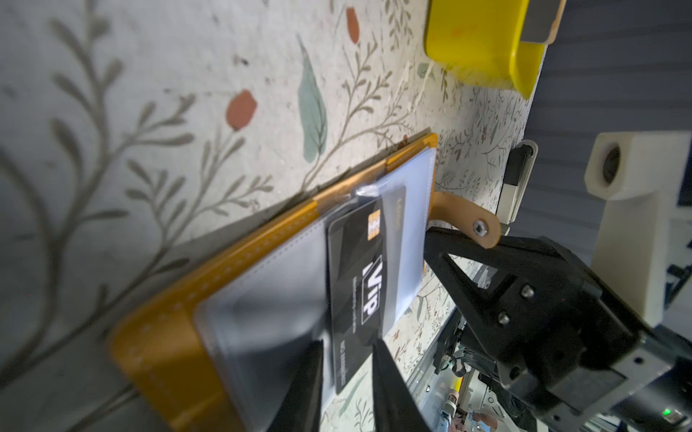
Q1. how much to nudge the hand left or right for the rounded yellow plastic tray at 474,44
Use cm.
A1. 5 centimetres to the right to line up with the rounded yellow plastic tray at 474,44.

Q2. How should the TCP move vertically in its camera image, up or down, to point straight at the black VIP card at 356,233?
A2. Shift up.

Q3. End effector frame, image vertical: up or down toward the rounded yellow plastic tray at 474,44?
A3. Nudge it up.

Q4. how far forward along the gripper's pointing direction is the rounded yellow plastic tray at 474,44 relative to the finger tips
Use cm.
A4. About 6 centimetres, forward only.

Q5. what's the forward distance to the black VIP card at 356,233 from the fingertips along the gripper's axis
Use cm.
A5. 2 centimetres in the pointing direction.

